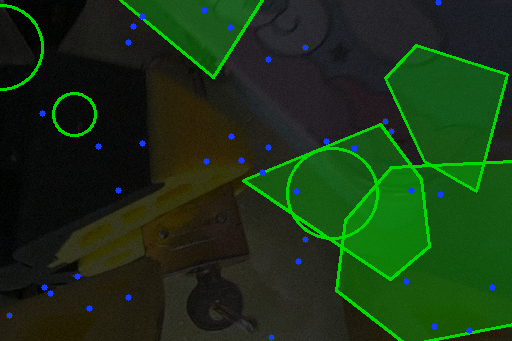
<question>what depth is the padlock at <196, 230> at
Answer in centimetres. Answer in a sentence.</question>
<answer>I'd say 13.1 centimetres.</answer>
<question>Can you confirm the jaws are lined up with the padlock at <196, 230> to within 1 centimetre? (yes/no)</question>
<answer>No</answer>
